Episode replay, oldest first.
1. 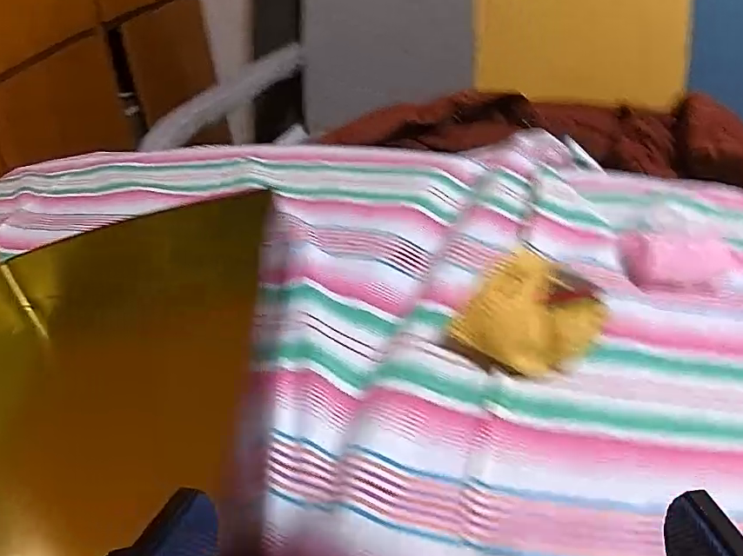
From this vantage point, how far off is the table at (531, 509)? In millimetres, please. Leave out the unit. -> 228
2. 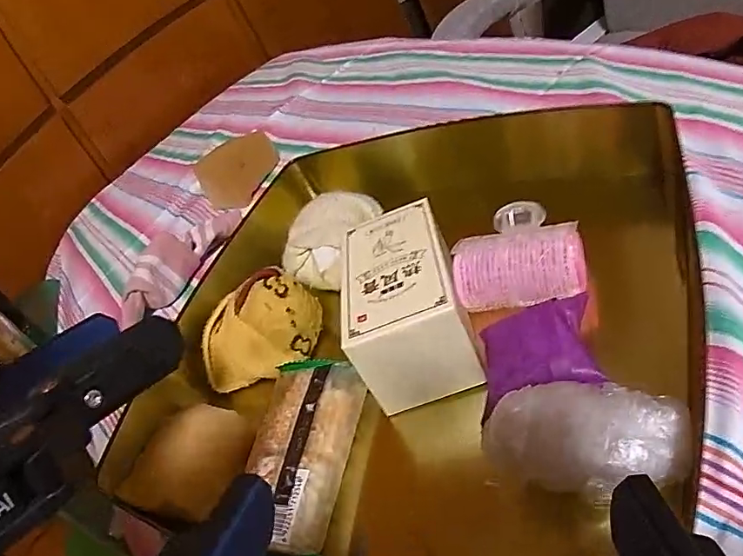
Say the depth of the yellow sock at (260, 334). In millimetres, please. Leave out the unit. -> 281
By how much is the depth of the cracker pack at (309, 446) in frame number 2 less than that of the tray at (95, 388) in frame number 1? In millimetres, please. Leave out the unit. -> 64
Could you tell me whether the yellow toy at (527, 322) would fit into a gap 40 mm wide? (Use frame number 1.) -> No
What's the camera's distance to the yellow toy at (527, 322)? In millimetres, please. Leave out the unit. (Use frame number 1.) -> 261
